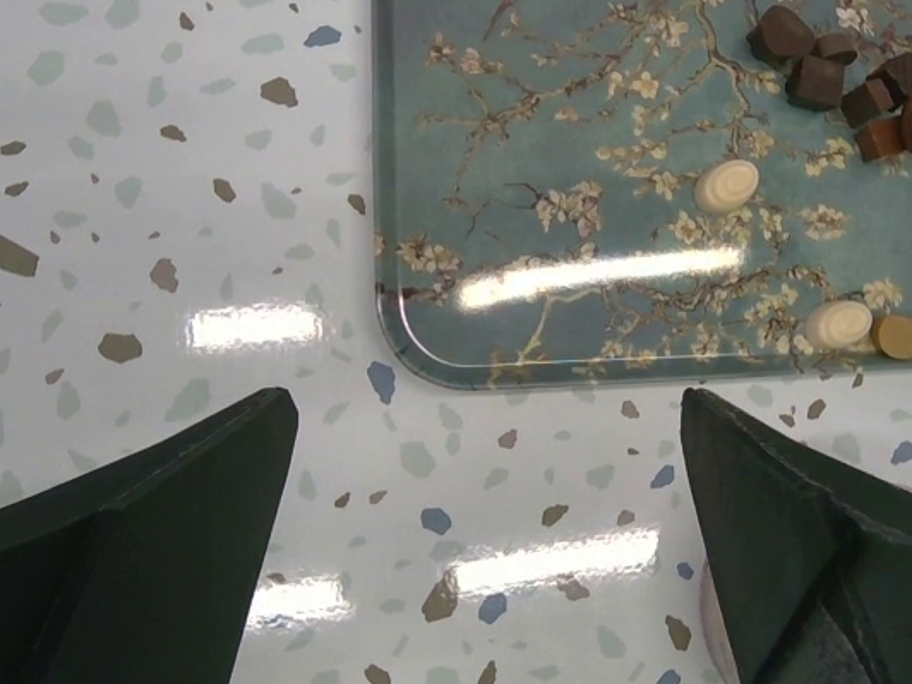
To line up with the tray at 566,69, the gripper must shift right.
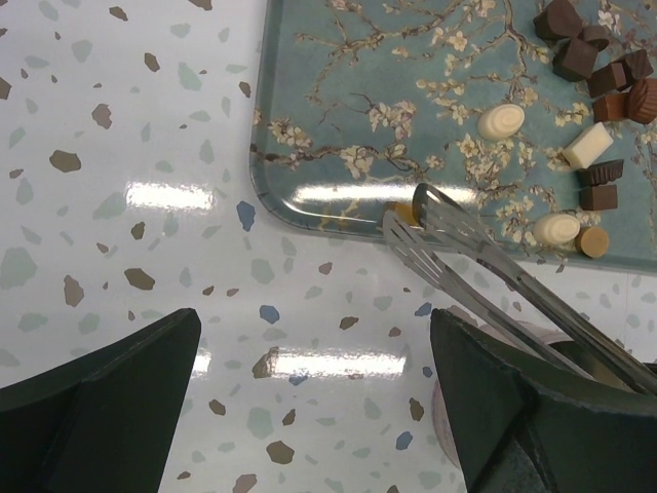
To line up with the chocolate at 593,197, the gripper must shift right.
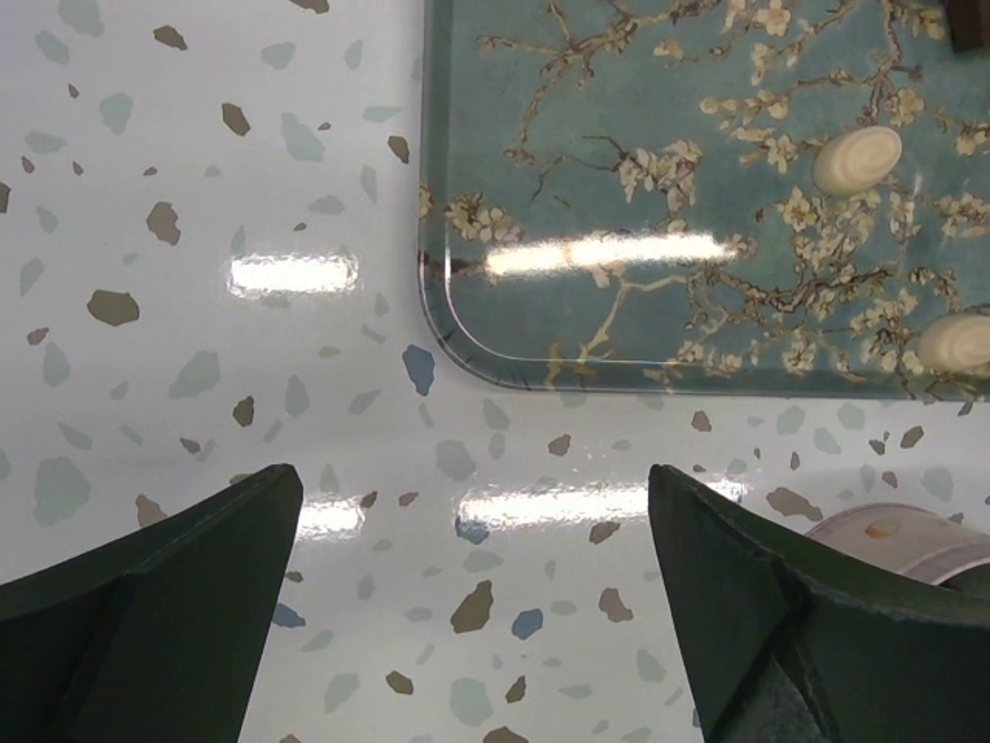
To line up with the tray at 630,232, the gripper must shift right.
